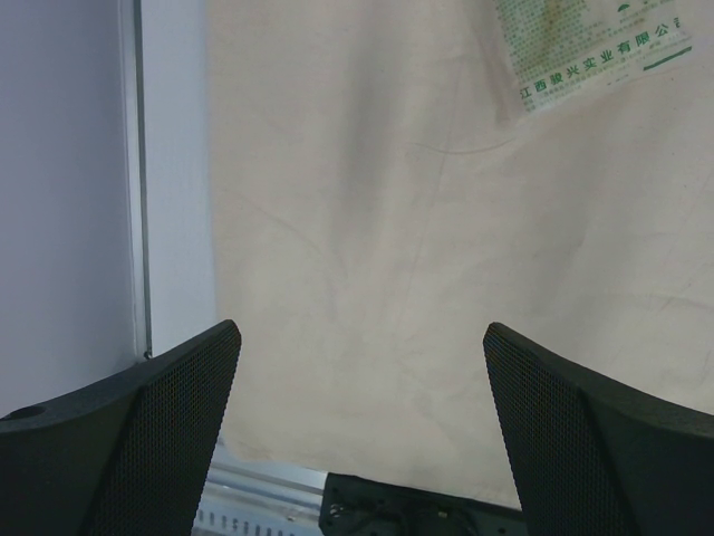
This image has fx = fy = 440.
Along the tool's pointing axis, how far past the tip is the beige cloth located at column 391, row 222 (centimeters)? ~12.6 centimeters
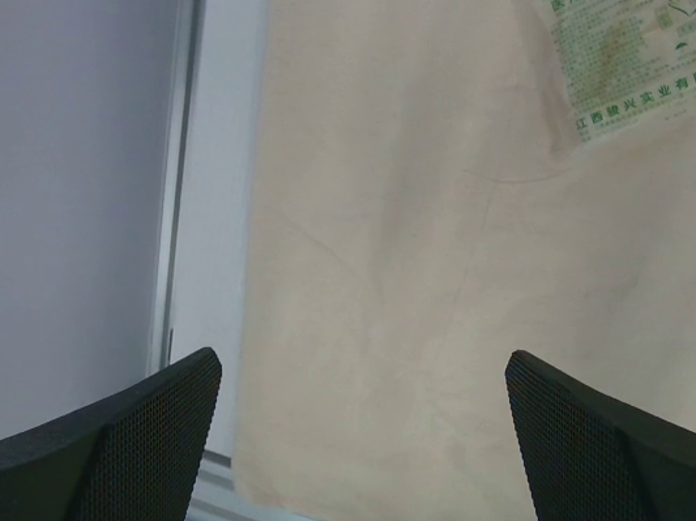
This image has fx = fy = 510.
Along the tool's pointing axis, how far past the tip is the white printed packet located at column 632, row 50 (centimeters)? ~16.5 centimeters
